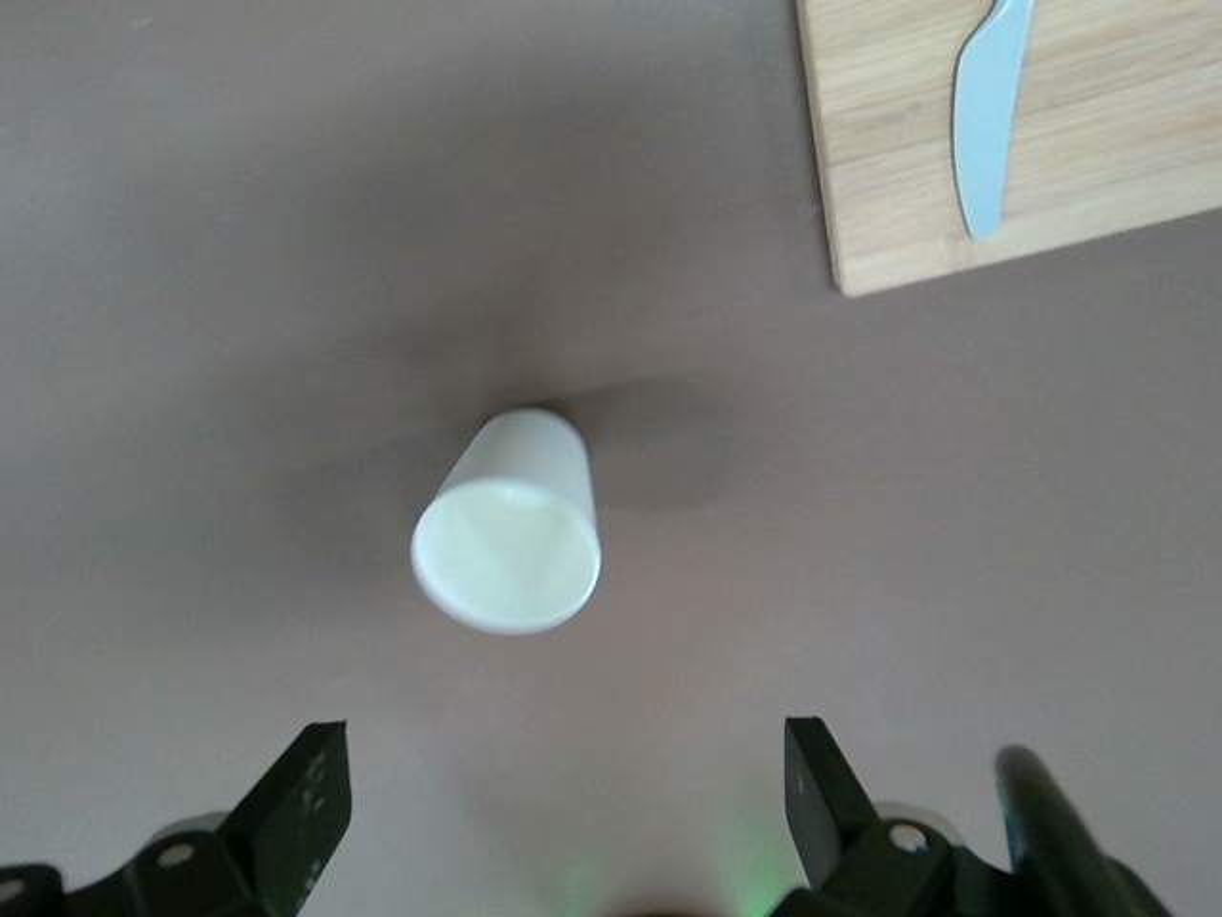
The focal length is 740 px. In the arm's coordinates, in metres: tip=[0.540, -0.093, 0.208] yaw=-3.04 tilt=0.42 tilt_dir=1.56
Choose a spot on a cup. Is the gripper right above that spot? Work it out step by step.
Cup: pixel (506, 568)
Spot straight below the gripper: (607, 364)
Offset right in the picture: about -0.042 m
Offset up in the picture: about -0.069 m
Picture right, in the arm's axes = (cos(yaw), sin(yaw)) = (cos(-3.04), sin(-3.04)) = (-0.995, -0.101)
Picture up, in the arm's axes = (-sin(yaw), cos(yaw)) = (0.101, -0.995)
Move = offset right * picture right + offset up * picture up = -0.042 * (-0.995, -0.101) + (-0.069) * (0.101, -0.995) = (0.035, 0.073) m
New position = tip + move = (0.540, -0.093) + (0.035, 0.073) = (0.575, -0.020) m
Distance to move = sqrt(0.035^2 + 0.073^2) = 0.081 m
Lined up (within 0.02 m)? 0.081 >= 0.02, so no
